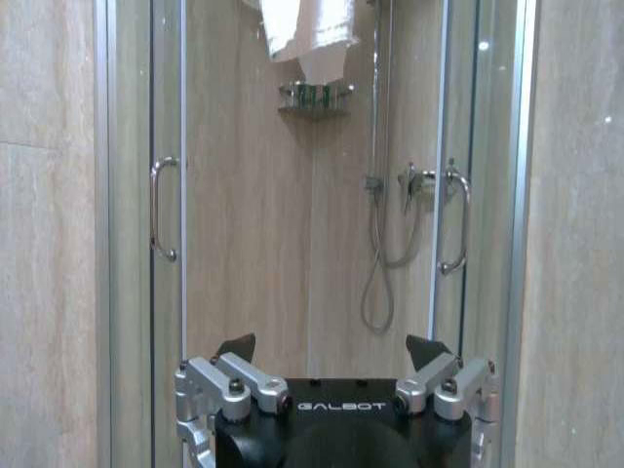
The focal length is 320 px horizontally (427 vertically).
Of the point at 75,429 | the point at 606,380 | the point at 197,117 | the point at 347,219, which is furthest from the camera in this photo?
the point at 347,219

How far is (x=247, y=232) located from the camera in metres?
1.235

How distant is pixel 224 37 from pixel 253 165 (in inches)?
13.96

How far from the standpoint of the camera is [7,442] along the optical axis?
0.782 meters

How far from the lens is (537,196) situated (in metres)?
0.824

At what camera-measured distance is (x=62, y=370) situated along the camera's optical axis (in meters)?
0.844

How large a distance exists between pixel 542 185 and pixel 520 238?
4.55 inches

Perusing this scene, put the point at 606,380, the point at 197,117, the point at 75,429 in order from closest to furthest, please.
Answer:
the point at 606,380 → the point at 75,429 → the point at 197,117

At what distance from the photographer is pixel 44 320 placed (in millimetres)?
812

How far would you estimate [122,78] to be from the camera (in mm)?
879

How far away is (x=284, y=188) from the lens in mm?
1352

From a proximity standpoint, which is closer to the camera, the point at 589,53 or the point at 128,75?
the point at 589,53

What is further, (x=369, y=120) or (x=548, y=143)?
(x=369, y=120)

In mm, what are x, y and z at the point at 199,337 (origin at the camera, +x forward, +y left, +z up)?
(1113, 410, -258)

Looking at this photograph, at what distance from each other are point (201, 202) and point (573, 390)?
1.156 metres

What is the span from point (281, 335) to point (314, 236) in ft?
1.193

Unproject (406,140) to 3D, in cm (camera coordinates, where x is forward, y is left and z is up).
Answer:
(110.9, -32.1, 26.4)

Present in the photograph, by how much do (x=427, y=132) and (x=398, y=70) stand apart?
0.212m

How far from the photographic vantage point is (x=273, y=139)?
1.296m

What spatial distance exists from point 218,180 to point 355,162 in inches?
21.05

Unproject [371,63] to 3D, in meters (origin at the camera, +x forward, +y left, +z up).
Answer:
(1.199, -0.217, 0.507)

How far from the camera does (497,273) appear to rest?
2.910ft
